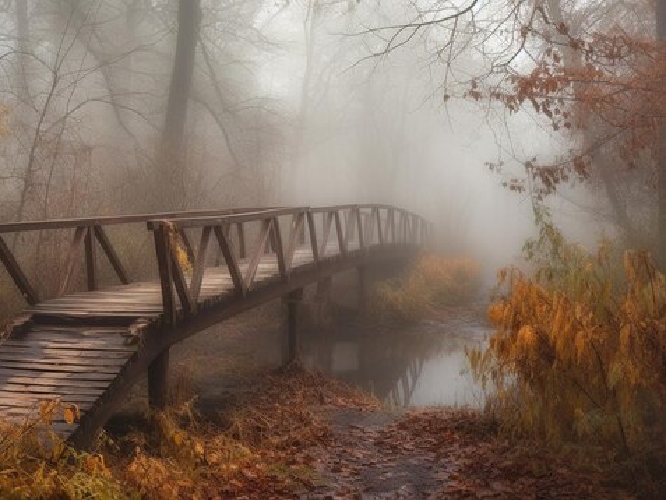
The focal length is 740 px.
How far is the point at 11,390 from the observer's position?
18.1 ft

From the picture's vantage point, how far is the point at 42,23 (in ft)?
74.2

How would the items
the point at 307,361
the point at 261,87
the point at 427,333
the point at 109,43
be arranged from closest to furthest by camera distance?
the point at 307,361 → the point at 427,333 → the point at 109,43 → the point at 261,87

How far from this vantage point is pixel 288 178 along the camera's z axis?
29.7m

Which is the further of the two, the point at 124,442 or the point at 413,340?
the point at 413,340

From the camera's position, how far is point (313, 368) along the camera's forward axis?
39.3 feet

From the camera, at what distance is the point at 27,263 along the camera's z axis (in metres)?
10.5

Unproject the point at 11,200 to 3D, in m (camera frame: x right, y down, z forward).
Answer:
(-5.83, -0.90, 13.21)

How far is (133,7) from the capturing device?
1810cm

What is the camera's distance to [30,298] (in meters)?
7.50

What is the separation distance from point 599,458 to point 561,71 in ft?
18.0

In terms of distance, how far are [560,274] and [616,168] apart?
1028 centimetres

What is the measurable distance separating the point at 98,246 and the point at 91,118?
8.96 metres

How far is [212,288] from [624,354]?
4.74m

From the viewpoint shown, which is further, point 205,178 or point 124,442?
point 205,178

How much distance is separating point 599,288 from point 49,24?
2046 centimetres

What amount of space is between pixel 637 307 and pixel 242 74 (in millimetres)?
21589

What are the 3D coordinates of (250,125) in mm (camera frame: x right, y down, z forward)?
(-2193, -3324, 19660)

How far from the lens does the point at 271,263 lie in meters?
11.8

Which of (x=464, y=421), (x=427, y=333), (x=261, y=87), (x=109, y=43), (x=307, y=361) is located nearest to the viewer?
(x=464, y=421)

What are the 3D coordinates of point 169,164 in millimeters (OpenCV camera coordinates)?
(-3195, -1680, 14372)

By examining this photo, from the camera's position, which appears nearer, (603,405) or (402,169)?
(603,405)

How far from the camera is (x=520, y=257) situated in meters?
25.4
